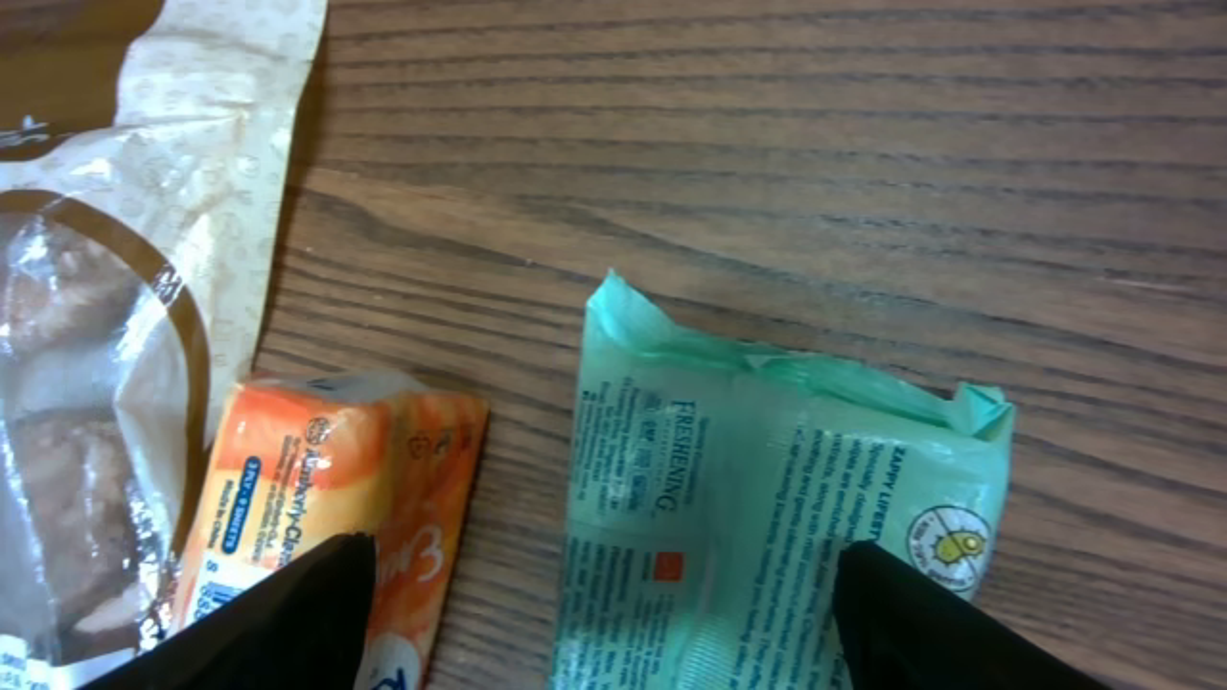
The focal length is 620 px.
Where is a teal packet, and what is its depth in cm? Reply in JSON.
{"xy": [763, 453], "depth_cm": 10.3}
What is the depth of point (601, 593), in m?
0.11
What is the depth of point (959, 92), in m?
0.13
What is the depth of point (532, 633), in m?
0.14
